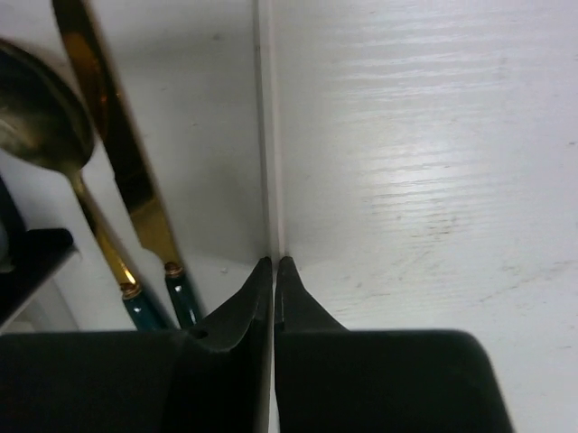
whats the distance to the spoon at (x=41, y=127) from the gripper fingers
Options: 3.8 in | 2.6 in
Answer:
3.8 in
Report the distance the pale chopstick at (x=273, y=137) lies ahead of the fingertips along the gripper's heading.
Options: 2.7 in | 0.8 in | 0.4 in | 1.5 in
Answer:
0.8 in
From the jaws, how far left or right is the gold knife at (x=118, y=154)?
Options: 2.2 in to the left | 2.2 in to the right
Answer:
2.2 in to the left
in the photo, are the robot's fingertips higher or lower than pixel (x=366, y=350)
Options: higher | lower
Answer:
higher
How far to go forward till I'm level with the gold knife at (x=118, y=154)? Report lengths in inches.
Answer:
0.7 in
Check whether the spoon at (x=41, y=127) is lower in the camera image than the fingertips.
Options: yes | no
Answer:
no
